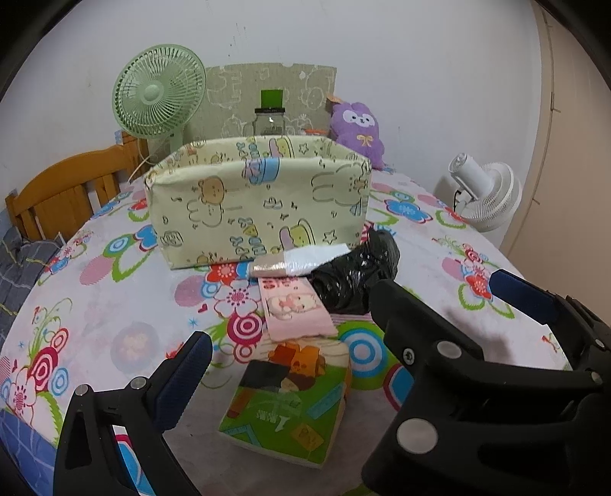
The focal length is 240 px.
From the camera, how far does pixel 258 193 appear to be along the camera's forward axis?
18.0 centimetres

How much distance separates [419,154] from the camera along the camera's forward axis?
70.1 cm

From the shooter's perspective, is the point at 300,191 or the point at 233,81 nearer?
the point at 300,191

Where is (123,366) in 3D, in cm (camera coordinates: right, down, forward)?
(-13.7, 7.4, 12.2)

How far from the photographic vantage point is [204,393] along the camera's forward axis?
121 mm

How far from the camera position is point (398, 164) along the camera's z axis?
2.357 feet

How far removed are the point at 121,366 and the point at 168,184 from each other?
14.4cm

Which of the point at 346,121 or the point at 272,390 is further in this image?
the point at 346,121

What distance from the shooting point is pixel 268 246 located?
0.21 m

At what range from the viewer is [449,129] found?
0.64m

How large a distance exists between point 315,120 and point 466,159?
0.49m

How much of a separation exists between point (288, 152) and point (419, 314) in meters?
0.29

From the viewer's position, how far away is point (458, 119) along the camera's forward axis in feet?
2.01

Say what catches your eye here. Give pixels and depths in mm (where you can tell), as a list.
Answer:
- glass jar (269,122)
- green fan (159,101): 304 mm
- purple plush (359,128): 518 mm
- patterned board (235,95): 507 mm
- wooden chair (65,187)
- green printed tissue pack (290,405): 100 mm

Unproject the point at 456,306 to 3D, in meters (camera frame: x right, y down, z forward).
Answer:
(0.142, 0.038, 0.190)

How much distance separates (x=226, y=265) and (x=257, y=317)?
0.07 meters

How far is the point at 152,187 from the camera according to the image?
0.478ft
